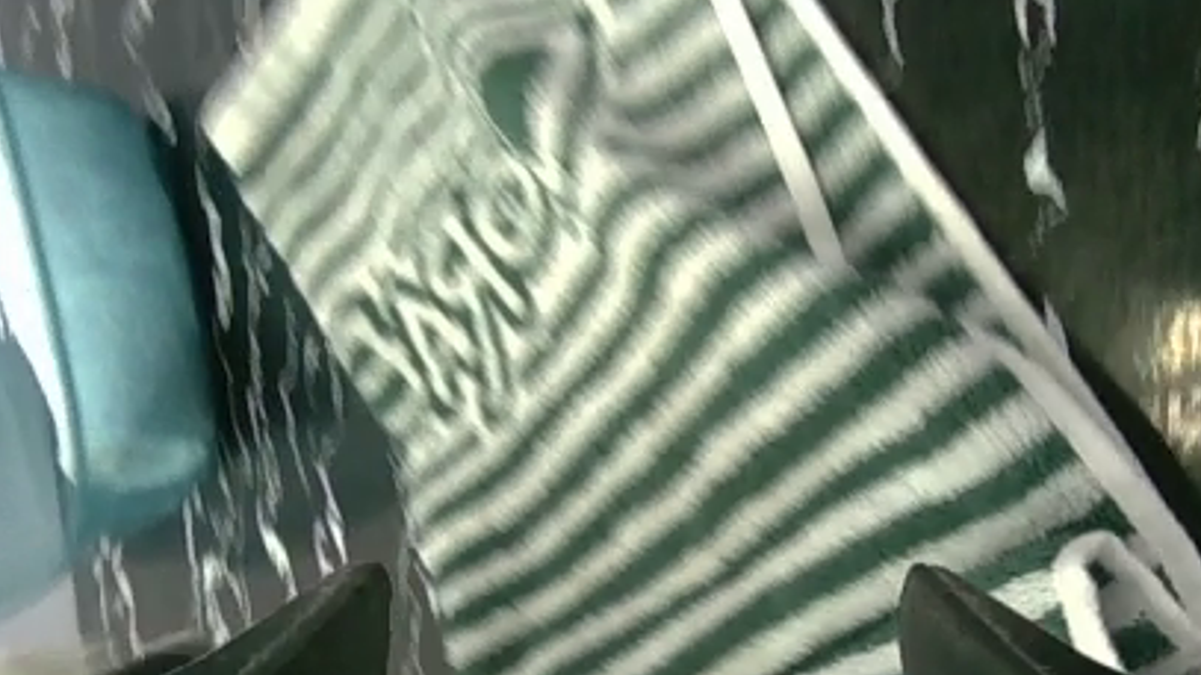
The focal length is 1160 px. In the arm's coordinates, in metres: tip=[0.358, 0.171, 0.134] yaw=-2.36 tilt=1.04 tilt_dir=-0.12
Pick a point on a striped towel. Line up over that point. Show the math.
Striped towel: pixel (697, 369)
Where the gripper would land: (1041, 492)
Gap right in the picture ≈ -0.084 m
Gap up in the picture ≈ 0.020 m
Picture right, in the arm's axes = (cos(yaw), sin(yaw)) = (cos(-2.36), sin(-2.36)) = (-0.710, -0.704)
Picture up, in the arm's axes = (-sin(yaw), cos(yaw)) = (0.704, -0.710)
Move = gap right × picture right + gap up × picture up = -0.084 × (-0.710, -0.704) + 0.020 × (0.704, -0.710) = (0.074, 0.045) m
Target = tip + move = (0.358, 0.171) + (0.074, 0.045) = (0.432, 0.216) m
Distance to move = √(0.074² + 0.045²) = 0.087 m
Lined up to begin with (within 0.02 m)? 0.087 ≥ 0.02, so no
